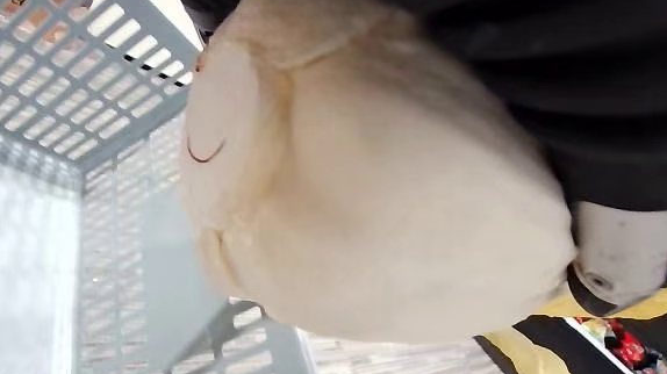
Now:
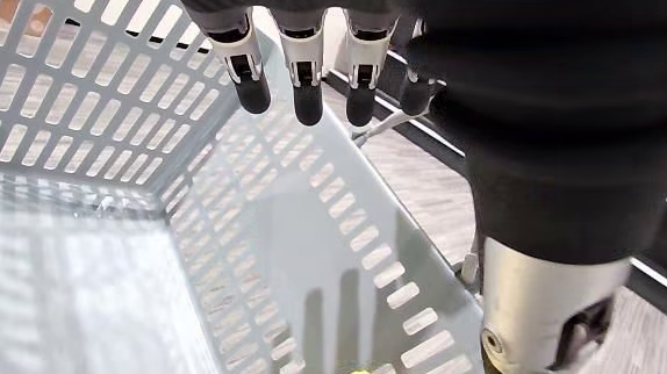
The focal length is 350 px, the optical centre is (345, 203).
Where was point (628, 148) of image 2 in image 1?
on the gripper
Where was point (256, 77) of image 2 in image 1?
moved
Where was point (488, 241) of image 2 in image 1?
moved
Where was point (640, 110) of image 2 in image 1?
on the gripper
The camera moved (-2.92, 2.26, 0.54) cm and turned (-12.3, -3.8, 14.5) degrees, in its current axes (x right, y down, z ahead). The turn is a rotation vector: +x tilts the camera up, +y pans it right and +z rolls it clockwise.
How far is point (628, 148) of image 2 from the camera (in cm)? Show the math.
In image 1: it moves with the camera, so can't triangulate
Depth by eye ≈ 5.7 cm
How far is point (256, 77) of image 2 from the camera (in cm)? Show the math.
In image 1: it moved, so can't triangulate
Depth by eye ≈ 15.0 cm
